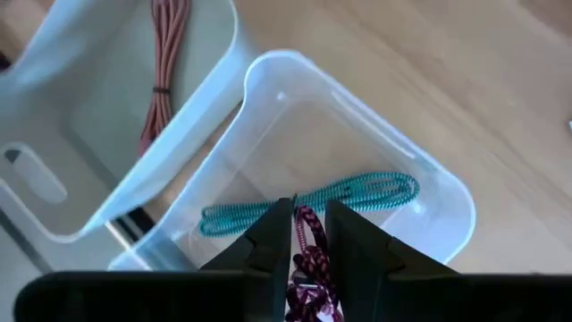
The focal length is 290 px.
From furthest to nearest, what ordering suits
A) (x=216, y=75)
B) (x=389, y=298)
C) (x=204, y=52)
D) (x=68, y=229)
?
(x=204, y=52)
(x=68, y=229)
(x=216, y=75)
(x=389, y=298)

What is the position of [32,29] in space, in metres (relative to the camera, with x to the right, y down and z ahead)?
(-0.247, -0.129, 0.278)

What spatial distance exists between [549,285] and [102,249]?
1.082ft

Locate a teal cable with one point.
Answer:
(312,201)

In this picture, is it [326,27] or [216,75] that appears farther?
[326,27]

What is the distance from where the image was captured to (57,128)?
0.25 m

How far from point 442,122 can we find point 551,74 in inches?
2.77

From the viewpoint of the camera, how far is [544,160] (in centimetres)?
19.2

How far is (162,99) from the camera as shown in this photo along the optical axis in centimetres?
24.1

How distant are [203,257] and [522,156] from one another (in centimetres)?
25.3

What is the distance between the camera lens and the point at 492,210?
0.662ft

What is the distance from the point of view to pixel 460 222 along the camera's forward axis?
0.680ft

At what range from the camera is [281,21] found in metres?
0.22

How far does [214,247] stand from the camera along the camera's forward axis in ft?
0.81

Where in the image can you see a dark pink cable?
[311, 267]

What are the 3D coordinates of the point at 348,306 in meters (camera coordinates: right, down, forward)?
(0.017, 0.041, 0.083)

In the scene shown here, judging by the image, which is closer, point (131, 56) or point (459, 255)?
point (459, 255)

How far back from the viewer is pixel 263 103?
0.746 ft

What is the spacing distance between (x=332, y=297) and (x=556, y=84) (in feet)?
0.69
